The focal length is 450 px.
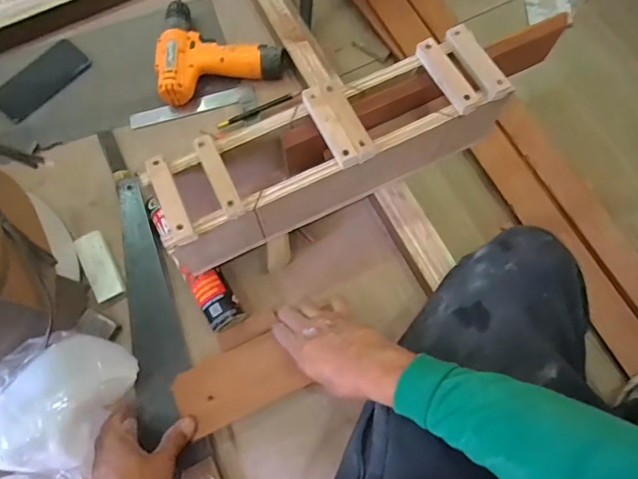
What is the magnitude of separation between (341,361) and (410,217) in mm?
235

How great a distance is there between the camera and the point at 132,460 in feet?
1.52

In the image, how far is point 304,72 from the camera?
67.1cm

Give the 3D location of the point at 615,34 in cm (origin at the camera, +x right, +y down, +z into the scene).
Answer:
(73.7, -51.0, 111.4)

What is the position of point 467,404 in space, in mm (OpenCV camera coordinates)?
(126, 139, 380)

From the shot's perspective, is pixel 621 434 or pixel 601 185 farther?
pixel 601 185

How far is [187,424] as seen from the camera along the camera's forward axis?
0.54 m

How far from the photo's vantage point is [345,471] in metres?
0.47

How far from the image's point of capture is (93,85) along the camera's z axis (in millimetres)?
721

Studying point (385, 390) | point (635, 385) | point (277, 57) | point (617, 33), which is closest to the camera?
point (385, 390)

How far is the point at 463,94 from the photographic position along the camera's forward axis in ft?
1.68

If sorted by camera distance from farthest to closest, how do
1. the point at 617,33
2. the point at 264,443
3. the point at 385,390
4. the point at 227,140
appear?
1. the point at 617,33
2. the point at 264,443
3. the point at 227,140
4. the point at 385,390

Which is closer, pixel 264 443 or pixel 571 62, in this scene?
pixel 264 443

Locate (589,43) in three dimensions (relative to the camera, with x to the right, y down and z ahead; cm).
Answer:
(68.7, -49.7, 113.8)

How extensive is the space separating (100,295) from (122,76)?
1.169 feet

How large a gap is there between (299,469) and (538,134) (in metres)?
0.86

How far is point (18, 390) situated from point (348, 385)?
36.0cm

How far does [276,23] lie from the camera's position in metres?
0.70

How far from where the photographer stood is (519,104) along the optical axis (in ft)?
3.31

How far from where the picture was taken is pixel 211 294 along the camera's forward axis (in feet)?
1.91

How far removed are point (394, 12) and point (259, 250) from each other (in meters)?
0.77

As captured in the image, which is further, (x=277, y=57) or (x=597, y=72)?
(x=597, y=72)

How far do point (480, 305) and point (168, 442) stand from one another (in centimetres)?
38.4
